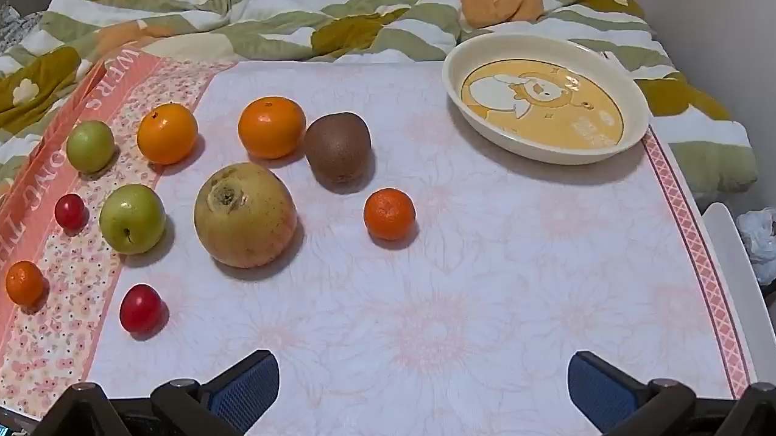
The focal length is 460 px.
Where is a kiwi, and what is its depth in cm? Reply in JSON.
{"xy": [337, 140], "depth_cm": 33.4}
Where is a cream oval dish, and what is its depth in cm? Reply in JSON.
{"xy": [547, 99], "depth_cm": 42.4}
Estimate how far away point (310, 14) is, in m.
0.85
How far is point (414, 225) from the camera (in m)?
0.33
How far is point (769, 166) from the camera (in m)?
0.72
